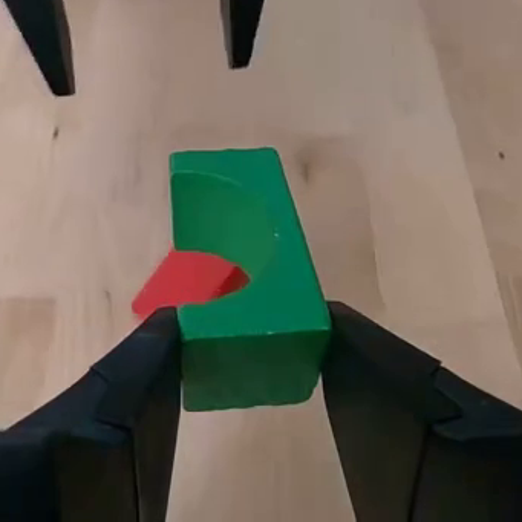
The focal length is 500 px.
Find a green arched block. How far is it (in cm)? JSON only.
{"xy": [256, 332], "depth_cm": 9.4}
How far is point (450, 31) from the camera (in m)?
0.264
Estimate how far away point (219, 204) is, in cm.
13.1
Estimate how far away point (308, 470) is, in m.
0.181
